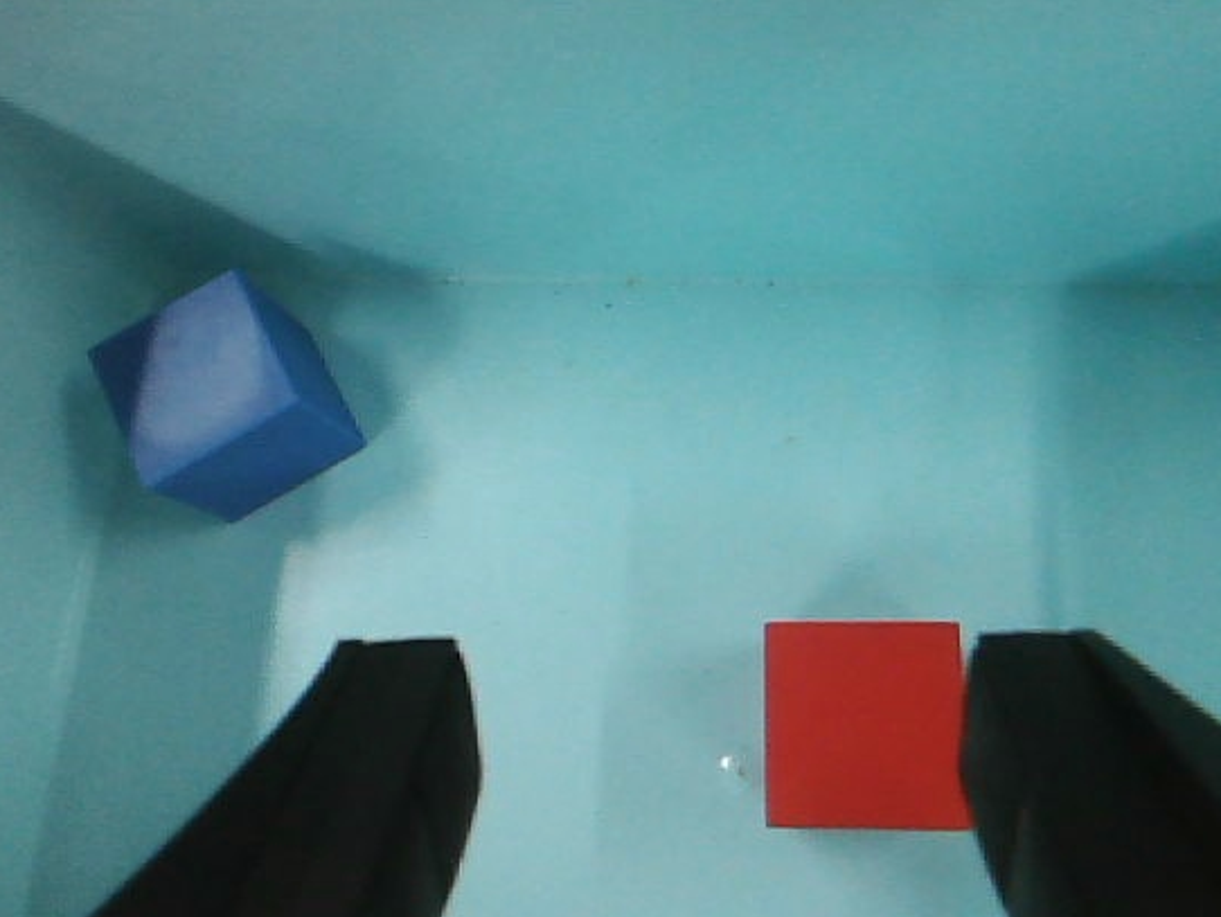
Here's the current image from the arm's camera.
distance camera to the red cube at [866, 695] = 201mm
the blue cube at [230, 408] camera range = 230mm
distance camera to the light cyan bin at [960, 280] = 261mm
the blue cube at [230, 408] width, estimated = 46mm
